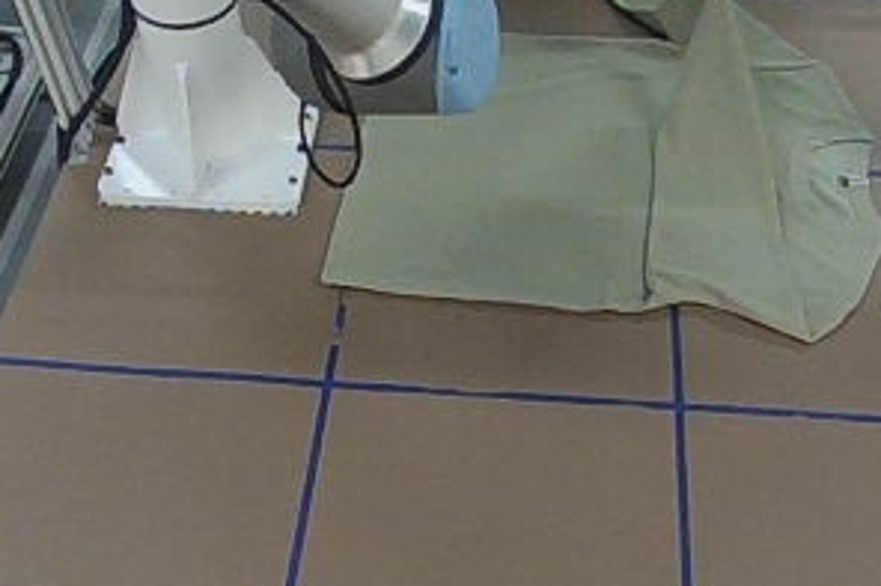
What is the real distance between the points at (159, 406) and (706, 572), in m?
0.627
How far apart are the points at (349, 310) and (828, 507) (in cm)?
59.0
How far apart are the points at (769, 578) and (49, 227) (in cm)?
97.0
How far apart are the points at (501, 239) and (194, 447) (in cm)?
46.6
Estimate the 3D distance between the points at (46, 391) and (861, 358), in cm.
93.9
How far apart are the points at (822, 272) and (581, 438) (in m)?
0.394
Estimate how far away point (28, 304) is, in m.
1.314
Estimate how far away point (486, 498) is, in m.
1.166
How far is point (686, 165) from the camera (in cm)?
144.6
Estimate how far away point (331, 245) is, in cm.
137.2
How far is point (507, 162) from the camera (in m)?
1.452
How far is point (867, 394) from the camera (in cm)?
125.3
